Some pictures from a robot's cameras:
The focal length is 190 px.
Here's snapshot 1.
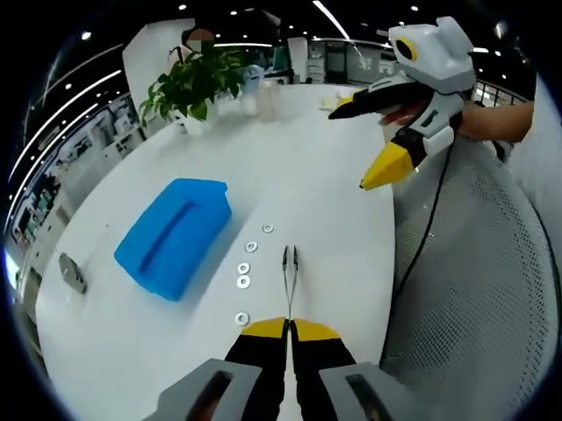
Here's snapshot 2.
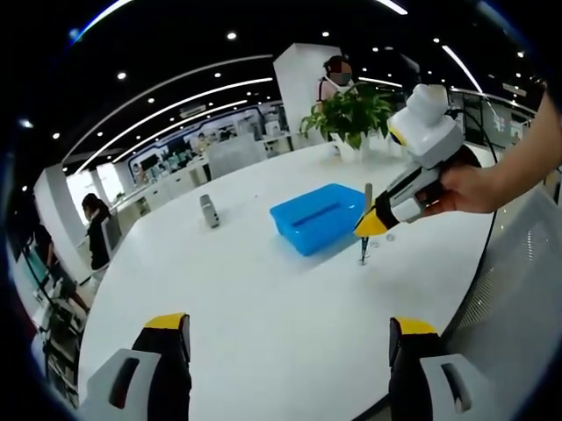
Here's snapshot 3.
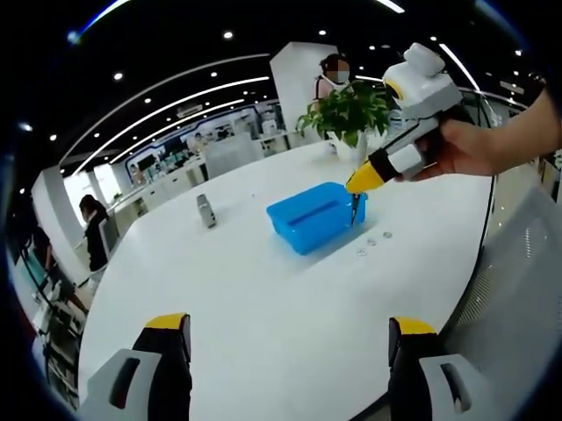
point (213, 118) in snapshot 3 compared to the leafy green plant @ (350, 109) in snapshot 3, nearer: the leafy green plant @ (350, 109) in snapshot 3
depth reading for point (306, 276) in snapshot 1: 20.5 centimeters
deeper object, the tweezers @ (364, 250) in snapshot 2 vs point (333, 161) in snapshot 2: point (333, 161) in snapshot 2
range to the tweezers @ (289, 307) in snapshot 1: 18.3 centimeters
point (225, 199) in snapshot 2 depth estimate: 65.4 centimeters
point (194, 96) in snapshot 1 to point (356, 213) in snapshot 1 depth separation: 15.0 centimeters
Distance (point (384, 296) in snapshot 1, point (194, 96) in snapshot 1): 66.7 centimeters
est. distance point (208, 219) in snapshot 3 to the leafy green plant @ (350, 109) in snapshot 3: 60.6 centimeters
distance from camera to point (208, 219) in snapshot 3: 46.2 centimeters
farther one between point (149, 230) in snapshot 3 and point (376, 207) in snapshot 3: point (149, 230) in snapshot 3
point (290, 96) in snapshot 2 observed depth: 293.7 centimeters
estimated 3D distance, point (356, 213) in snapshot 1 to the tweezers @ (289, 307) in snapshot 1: 16.0 centimeters
